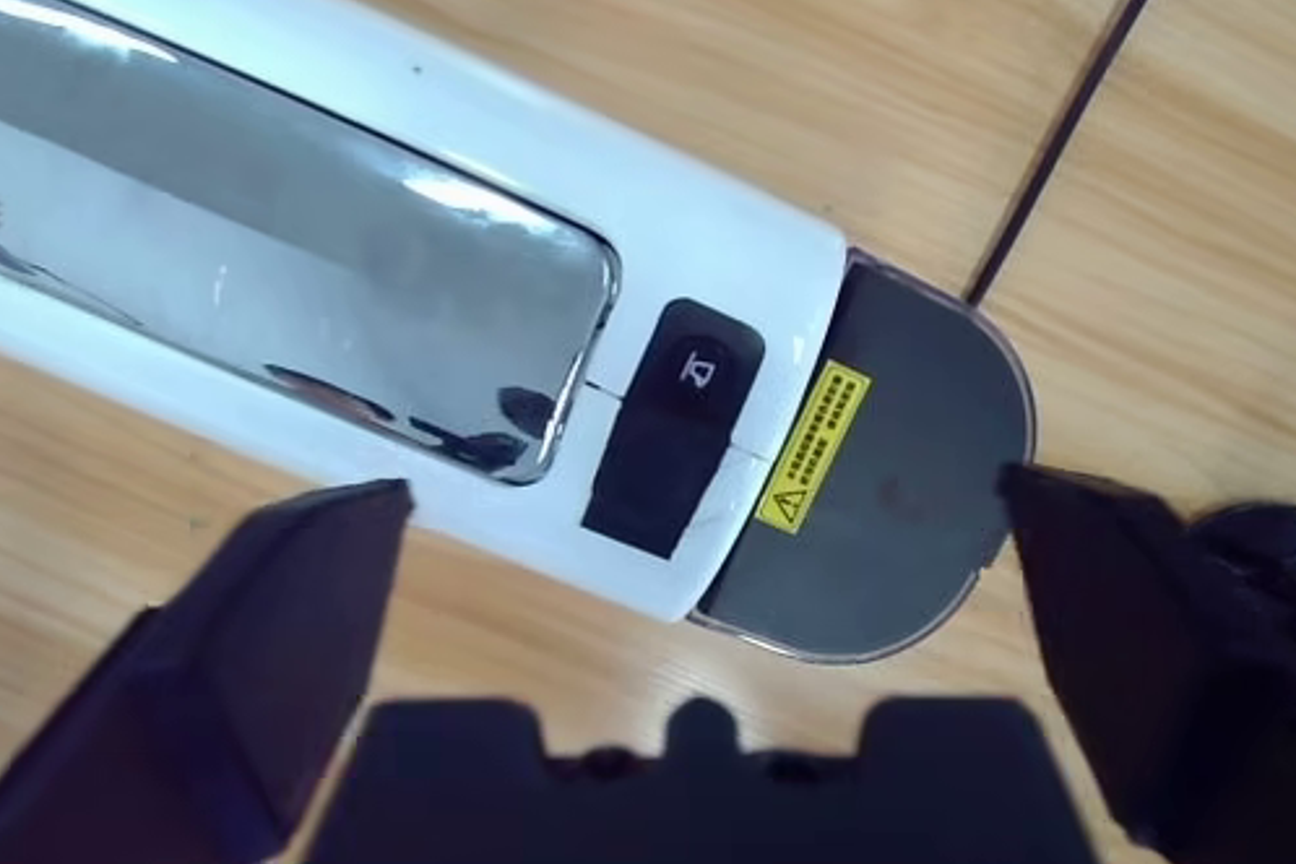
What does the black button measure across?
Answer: Around 2.1 centimeters across.
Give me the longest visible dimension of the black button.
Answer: Around 4.8 centimeters, longest side.
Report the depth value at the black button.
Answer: It's about 14.3 centimeters away.
